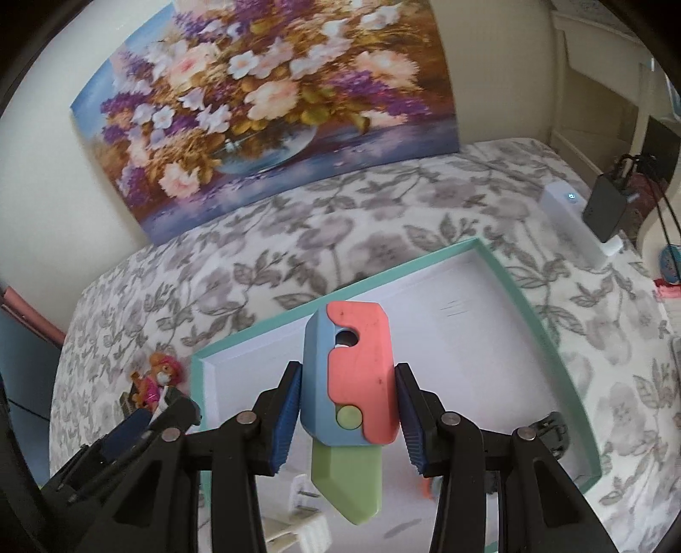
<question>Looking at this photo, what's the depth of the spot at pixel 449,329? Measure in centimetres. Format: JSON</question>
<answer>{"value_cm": 20}</answer>
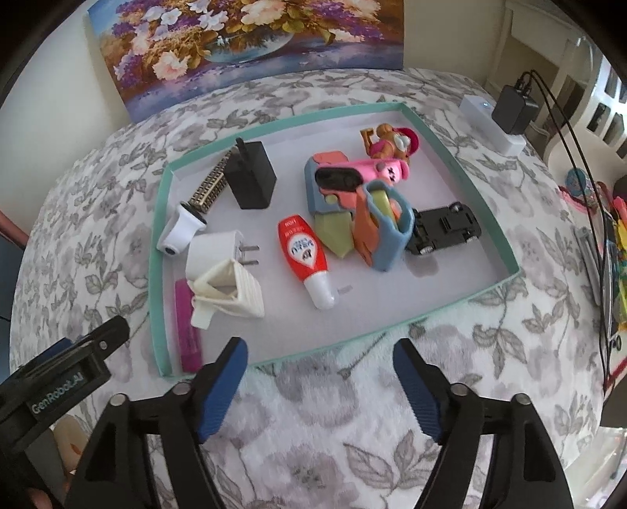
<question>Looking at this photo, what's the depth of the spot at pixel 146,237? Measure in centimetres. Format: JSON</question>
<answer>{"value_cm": 23}</answer>
